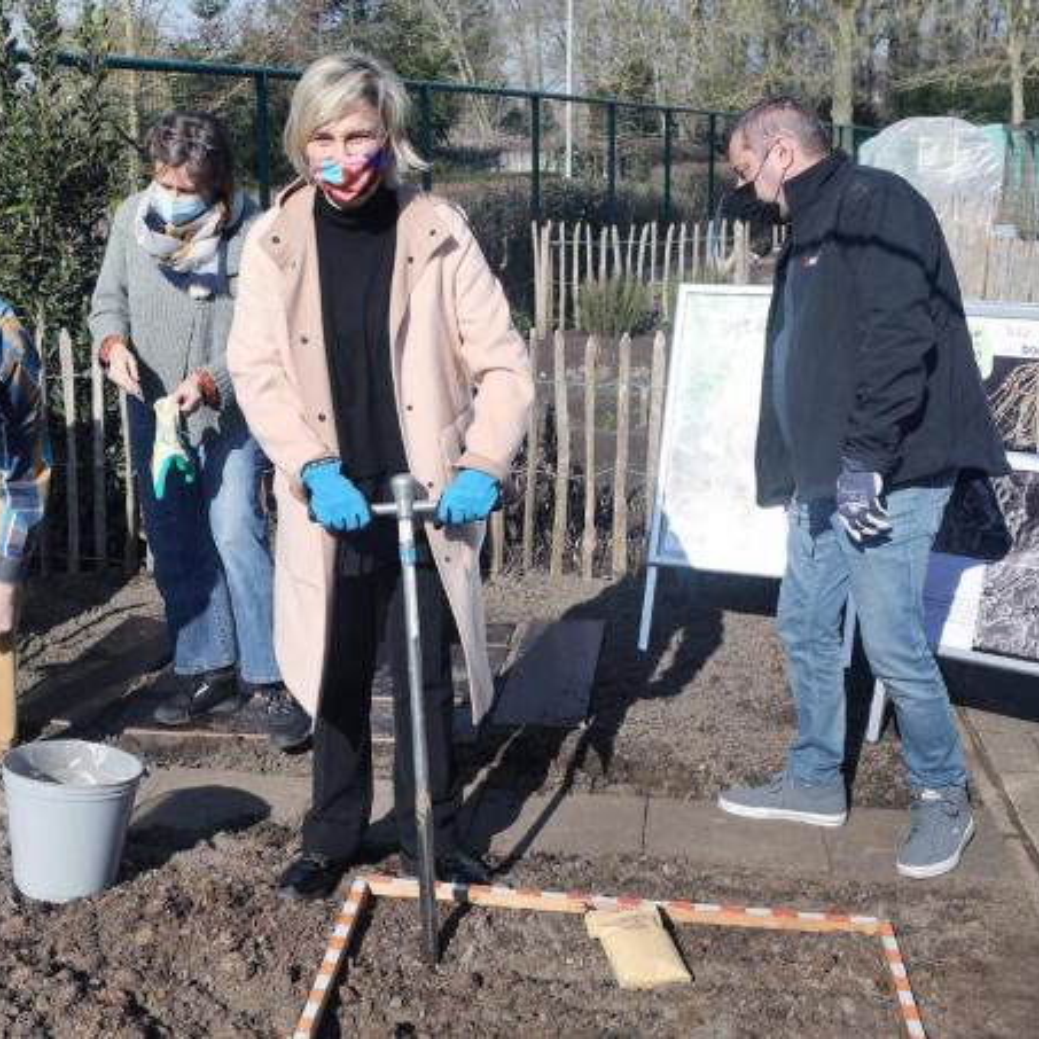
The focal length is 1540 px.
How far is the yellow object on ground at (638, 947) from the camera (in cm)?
336.9
